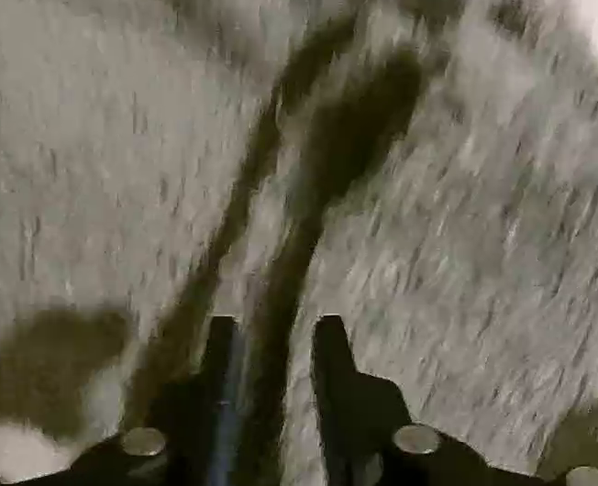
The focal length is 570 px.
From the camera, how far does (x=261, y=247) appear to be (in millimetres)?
192

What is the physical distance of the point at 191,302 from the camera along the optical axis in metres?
0.19

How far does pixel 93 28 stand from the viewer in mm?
164

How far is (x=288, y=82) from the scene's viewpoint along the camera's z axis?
19.6 centimetres

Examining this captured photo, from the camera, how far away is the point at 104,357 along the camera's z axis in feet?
0.59

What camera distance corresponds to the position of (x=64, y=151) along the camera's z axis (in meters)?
0.16

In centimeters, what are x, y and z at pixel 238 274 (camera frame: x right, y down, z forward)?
(-2.1, 1.1, 19.0)

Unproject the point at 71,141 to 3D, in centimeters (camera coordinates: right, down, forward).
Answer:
(-7.1, -3.1, 16.3)

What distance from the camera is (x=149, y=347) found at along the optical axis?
18.4 cm

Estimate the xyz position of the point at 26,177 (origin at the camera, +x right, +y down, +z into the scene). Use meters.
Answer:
(-0.084, -0.019, 0.159)

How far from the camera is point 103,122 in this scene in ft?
0.55

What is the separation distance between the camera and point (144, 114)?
0.17 meters

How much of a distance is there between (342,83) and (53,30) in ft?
0.33
